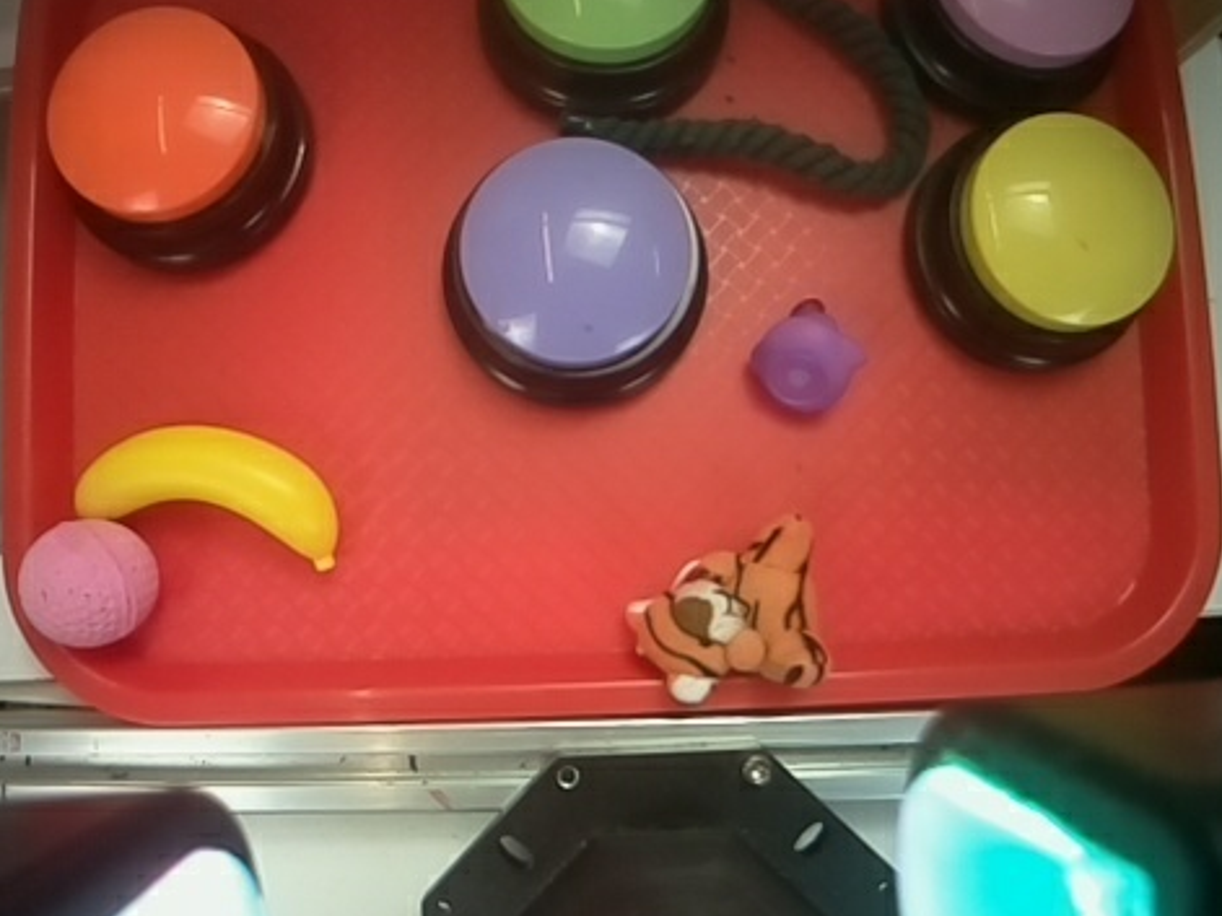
The pink ball less wide than 8.5 centimetres? Reply YES or NO.

YES

how far apart the red tray at (x=403, y=652) and the pink ball at (x=86, y=579)
Roughly is fine.

10 centimetres

depth of the red tray
Roughly is fine.

28 centimetres

how far away is the pink ball from the camera in this shot
Roughly is fine.

25 centimetres

